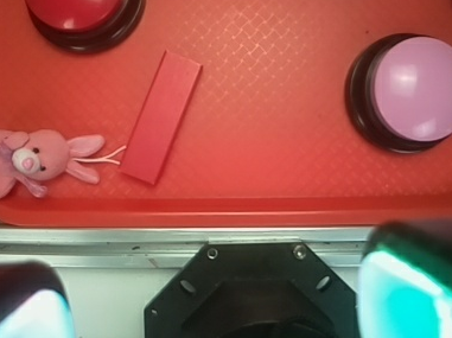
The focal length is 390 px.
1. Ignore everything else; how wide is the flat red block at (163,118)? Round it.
Probably around 3 cm.
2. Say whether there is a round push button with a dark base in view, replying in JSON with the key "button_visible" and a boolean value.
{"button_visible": true}
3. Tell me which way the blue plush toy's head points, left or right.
Left, but the plush toy is pink.
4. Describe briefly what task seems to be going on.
Possibly handling objects on a tray.
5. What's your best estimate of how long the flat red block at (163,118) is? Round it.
About 9 cm, I think.
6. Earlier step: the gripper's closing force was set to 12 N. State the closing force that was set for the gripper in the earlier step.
The gripper's closing force was set to 12 N.
